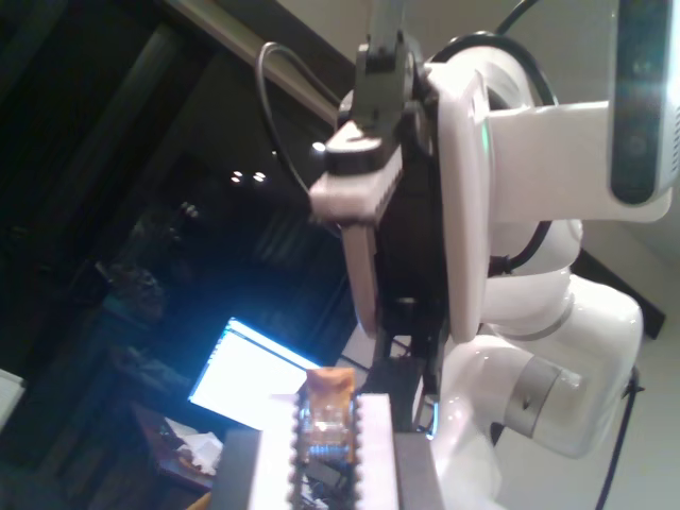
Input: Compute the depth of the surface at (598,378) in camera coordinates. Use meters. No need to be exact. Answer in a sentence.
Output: The camera sees the surface at (598,378) at a depth of 0.5 meters.
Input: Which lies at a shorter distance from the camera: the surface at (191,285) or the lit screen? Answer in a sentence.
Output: Of the two, the surface at (191,285) and the lit screen, the one nearest the camera is the lit screen.
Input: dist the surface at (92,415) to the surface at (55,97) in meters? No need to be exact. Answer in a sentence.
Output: The 3D distance between the surface at (92,415) and the surface at (55,97) comes to 1.4 meters.
